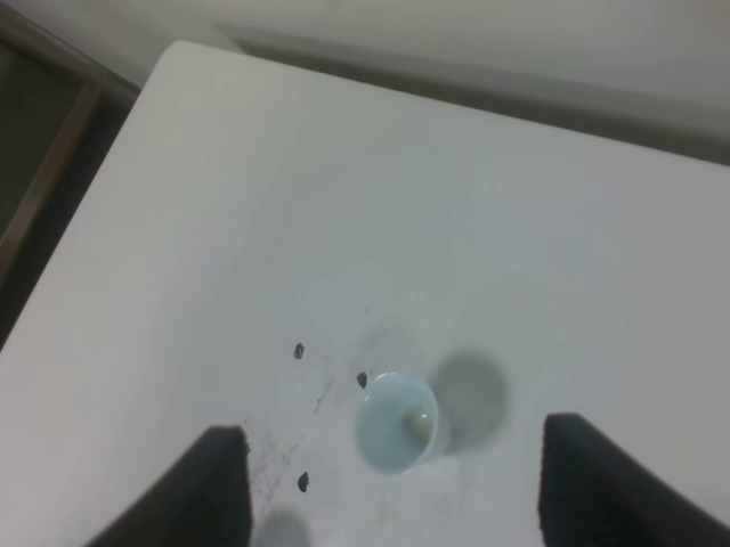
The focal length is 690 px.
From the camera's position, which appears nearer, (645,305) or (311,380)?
(645,305)

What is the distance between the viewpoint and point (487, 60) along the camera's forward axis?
47.5 centimetres

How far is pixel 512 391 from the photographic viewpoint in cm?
38.4

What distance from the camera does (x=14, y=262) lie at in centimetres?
110.6

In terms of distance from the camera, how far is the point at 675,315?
0.347m

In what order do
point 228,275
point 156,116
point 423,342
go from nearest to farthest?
point 423,342, point 228,275, point 156,116

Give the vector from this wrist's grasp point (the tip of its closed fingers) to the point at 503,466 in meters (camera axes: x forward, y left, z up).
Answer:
(0.254, -0.070, -0.073)

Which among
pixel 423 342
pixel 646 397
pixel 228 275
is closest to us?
pixel 646 397

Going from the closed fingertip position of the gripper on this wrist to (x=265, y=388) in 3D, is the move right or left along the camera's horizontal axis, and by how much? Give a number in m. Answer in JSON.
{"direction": "left", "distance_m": 0.075}

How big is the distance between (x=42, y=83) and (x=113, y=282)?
2.291ft

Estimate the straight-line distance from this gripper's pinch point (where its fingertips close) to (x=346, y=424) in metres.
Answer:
0.331

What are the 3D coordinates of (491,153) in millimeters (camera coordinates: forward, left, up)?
(442, -78, 77)

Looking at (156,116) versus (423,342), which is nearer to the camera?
(423,342)

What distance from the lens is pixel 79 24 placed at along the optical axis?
86.1cm

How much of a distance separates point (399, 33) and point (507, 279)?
0.676 ft

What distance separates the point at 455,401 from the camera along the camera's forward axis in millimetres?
403

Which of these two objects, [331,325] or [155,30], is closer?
[331,325]

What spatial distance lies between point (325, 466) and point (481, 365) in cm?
12.4

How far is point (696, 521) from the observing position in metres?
0.096

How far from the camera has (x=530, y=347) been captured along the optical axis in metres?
0.386

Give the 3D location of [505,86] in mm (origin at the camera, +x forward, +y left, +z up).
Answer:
(499, -99, 135)

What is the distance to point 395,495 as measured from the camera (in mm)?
409

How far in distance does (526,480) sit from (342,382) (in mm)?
139

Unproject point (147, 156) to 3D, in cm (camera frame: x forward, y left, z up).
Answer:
(68.9, 21.7, 11.7)

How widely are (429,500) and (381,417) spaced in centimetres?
5.4

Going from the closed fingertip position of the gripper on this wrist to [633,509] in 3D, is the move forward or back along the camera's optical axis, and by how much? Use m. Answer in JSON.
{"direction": "back", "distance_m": 0.021}

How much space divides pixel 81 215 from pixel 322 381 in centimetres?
39.9
